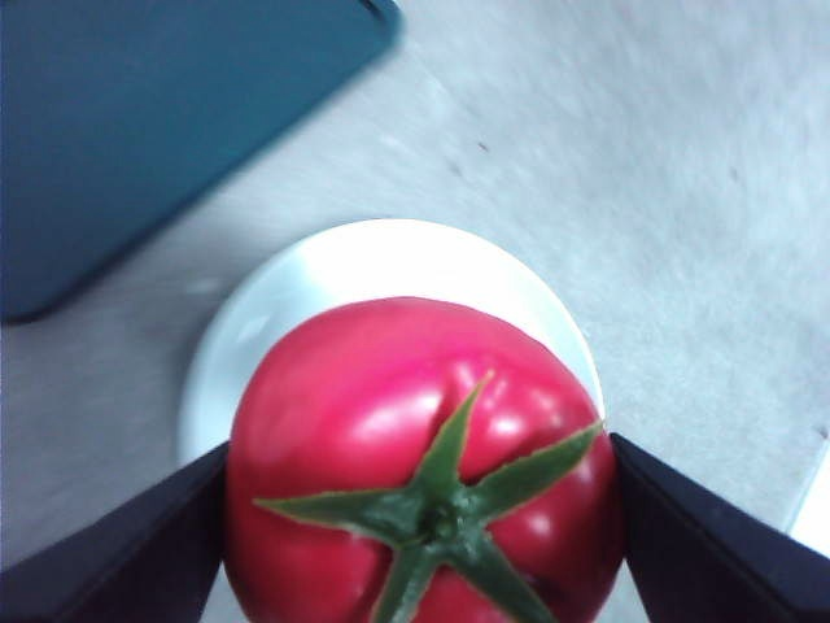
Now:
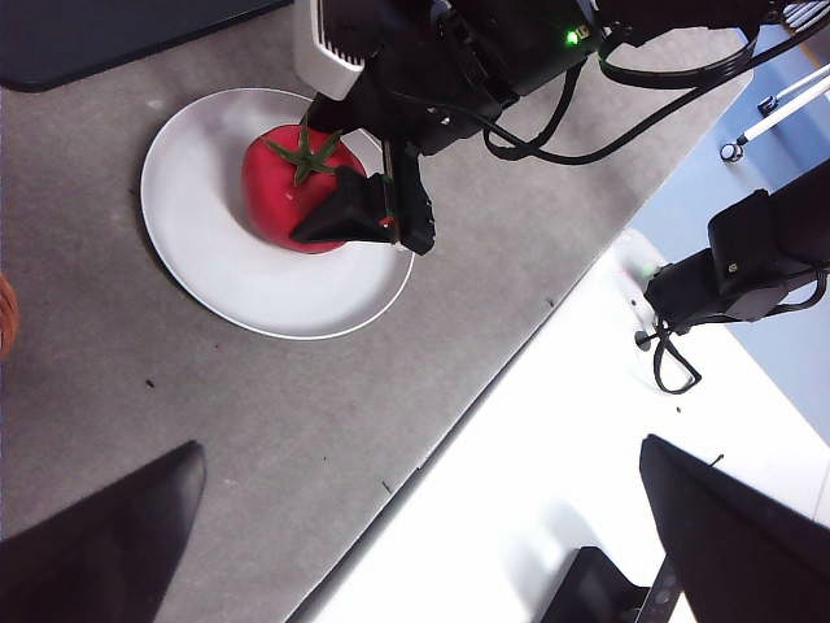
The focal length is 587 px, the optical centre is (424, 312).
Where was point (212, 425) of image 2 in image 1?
out of view
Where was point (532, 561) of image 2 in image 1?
out of view
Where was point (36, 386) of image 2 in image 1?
out of view
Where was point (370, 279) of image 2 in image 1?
hidden
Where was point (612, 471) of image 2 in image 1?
out of view
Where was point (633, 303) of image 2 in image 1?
out of view
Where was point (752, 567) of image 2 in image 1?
on the gripper
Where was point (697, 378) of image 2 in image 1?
out of view
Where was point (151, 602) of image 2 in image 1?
on the gripper
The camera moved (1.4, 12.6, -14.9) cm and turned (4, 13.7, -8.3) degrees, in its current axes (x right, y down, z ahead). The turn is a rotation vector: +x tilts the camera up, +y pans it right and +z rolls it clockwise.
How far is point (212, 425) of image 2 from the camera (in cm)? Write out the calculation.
Same point in image 1: out of view, so can't triangulate
Depth ≈ 35.0 cm
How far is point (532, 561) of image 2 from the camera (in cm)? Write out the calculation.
Same point in image 1: out of view, so can't triangulate
Depth ≈ 42.2 cm
